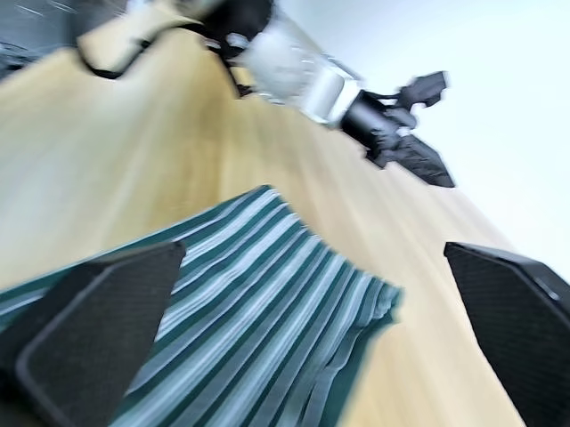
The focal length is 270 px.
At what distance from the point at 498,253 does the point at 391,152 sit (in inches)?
8.97

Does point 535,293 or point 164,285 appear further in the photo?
point 164,285

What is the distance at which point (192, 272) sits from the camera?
222 mm

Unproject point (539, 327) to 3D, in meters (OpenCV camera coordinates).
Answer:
(0.053, 0.021, 0.057)

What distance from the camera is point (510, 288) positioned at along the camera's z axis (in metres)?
0.065

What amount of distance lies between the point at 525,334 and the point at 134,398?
7.38 inches

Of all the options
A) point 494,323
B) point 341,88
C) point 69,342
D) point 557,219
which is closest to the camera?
point 69,342

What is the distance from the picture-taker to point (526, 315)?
0.060 m

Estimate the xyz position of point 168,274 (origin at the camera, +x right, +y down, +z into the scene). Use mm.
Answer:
(-38, 14, 85)

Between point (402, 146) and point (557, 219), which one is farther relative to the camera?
point (557, 219)

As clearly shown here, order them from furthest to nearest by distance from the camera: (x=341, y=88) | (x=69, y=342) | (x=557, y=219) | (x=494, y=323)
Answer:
(x=557, y=219) > (x=341, y=88) > (x=494, y=323) > (x=69, y=342)

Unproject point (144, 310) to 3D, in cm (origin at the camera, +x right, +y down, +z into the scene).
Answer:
(-3.9, 2.2, 7.3)

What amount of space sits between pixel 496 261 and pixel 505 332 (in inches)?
0.70

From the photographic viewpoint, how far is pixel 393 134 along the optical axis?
10.72 inches

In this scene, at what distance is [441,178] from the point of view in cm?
27.9

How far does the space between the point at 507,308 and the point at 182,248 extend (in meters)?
0.096

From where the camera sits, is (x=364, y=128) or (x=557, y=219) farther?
(x=557, y=219)

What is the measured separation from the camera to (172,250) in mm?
86

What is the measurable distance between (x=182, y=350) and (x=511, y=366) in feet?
0.587

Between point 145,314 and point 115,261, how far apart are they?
0.019m

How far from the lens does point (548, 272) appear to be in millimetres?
61

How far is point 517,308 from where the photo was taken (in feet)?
0.209

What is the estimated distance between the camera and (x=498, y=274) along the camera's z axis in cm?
7.0
